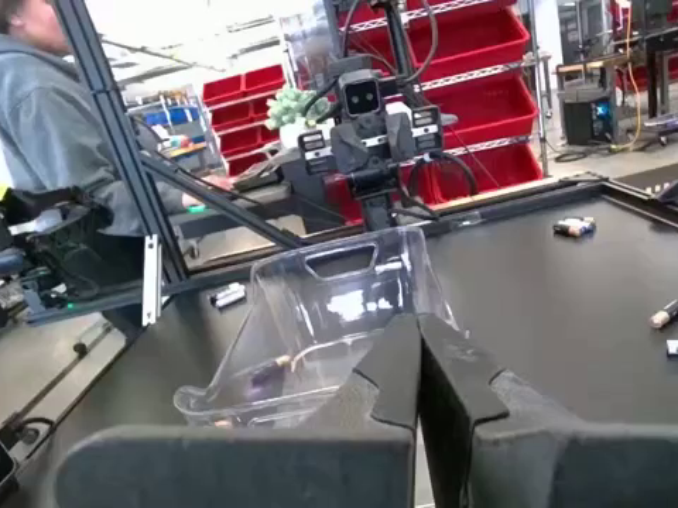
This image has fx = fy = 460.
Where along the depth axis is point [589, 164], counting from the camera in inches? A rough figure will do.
143
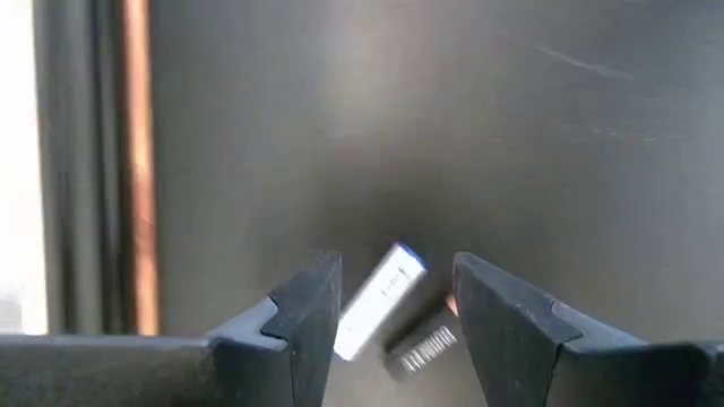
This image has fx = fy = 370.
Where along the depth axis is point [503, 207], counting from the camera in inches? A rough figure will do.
5
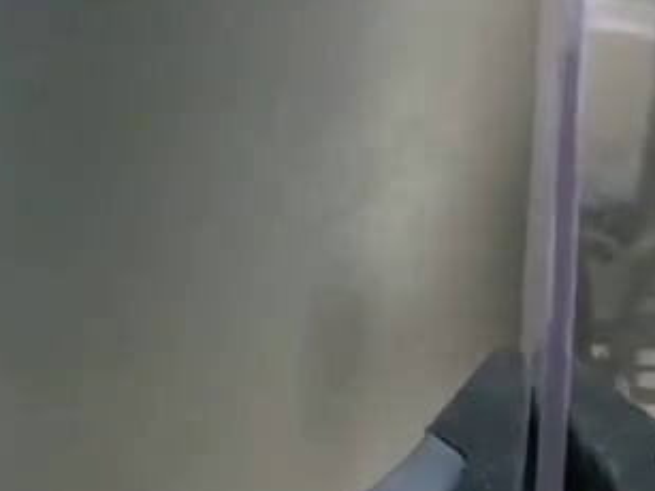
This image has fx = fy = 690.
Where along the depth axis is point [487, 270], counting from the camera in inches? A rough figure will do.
6
